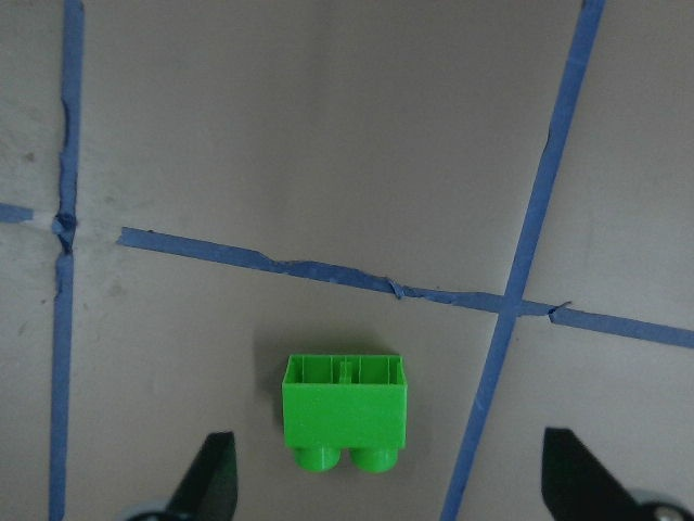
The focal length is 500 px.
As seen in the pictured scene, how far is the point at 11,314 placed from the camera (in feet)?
0.911

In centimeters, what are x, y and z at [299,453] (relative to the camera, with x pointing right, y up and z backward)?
(-2.6, -10.2, -26.6)

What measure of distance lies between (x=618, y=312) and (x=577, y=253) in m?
0.042

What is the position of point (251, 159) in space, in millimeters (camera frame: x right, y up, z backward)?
(-49, 51, -253)

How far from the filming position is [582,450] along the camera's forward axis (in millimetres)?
128

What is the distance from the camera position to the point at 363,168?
254 millimetres

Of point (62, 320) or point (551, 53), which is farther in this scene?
point (62, 320)

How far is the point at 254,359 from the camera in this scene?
0.284 metres

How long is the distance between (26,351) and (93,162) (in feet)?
0.386

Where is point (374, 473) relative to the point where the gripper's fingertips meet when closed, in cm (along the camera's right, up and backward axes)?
(0.3, -7.1, -14.3)

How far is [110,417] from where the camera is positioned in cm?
29.5

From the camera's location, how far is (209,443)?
0.138 meters

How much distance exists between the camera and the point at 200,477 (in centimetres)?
12.0

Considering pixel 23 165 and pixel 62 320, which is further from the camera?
pixel 62 320

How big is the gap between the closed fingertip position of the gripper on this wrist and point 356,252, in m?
0.123

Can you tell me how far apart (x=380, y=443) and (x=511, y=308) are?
100 millimetres

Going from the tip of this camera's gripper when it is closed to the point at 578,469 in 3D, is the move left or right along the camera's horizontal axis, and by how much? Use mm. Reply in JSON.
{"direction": "right", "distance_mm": 44}

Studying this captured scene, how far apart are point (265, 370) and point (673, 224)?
9.10 inches

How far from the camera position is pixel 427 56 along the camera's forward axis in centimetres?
23.9

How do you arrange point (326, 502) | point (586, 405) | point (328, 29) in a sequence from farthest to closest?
point (326, 502) > point (586, 405) > point (328, 29)

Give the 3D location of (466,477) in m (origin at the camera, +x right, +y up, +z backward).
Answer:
(0.071, -0.130, -0.303)

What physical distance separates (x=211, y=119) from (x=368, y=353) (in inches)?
5.82

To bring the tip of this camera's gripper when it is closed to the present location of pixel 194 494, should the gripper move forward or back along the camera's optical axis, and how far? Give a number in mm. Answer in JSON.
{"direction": "back", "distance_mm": 48}

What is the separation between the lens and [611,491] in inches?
4.34

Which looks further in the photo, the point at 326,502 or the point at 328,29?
the point at 326,502

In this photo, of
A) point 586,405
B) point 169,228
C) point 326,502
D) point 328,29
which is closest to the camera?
point 328,29

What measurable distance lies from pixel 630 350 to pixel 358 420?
0.156m
